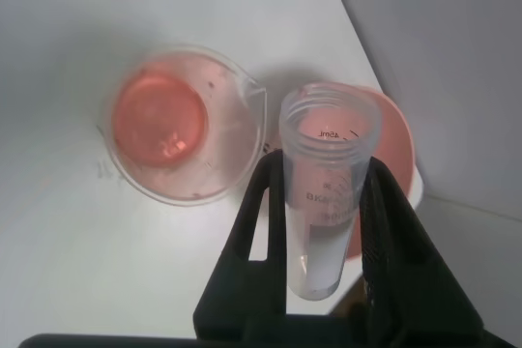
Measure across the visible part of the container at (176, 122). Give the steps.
Physical size ≈ 12.9 cm
Edges: (147, 195), (225, 57)
Size in the image = sqrt((225 - 147)^2 + (195 - 57)^2) = 159 px
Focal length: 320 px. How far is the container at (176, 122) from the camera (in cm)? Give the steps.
Depth = focal length * physical size / size in the image = 320 * 12.9 / 159 = 26.0 cm
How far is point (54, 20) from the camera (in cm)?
19.9
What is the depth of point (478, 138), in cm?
31.3
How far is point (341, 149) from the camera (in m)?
0.10
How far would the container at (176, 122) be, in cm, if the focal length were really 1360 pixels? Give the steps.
Depth = focal length * physical size / size in the image = 1360 * 12.9 / 159 = 110.3 cm
